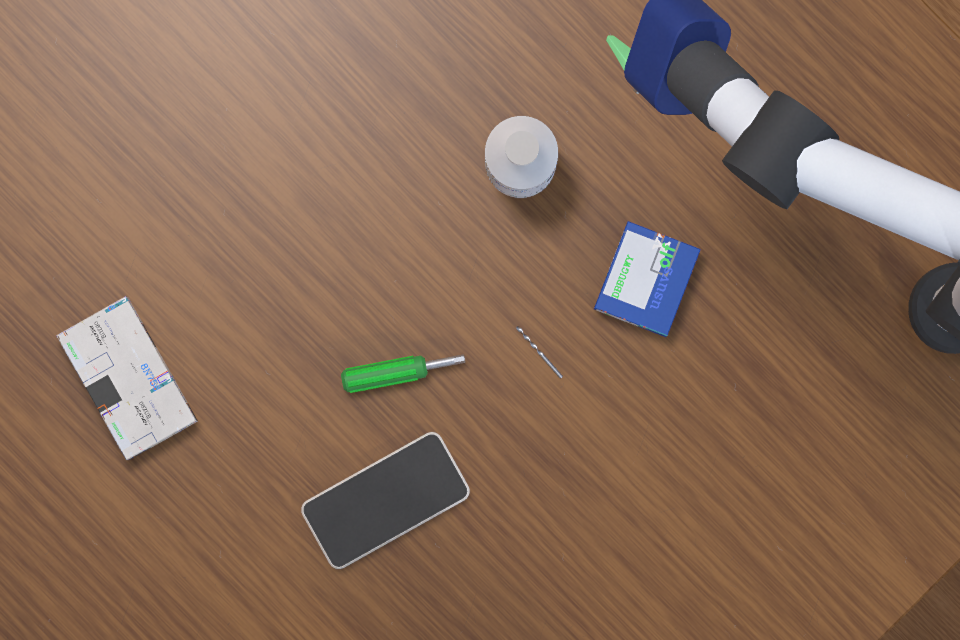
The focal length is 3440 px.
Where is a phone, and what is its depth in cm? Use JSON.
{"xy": [385, 500], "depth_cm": 315.0}
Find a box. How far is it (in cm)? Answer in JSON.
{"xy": [647, 279], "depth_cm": 314.0}
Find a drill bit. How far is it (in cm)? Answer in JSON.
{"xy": [541, 354], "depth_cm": 316.1}
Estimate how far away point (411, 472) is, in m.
3.15
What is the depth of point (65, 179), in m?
3.17
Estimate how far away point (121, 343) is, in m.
3.14
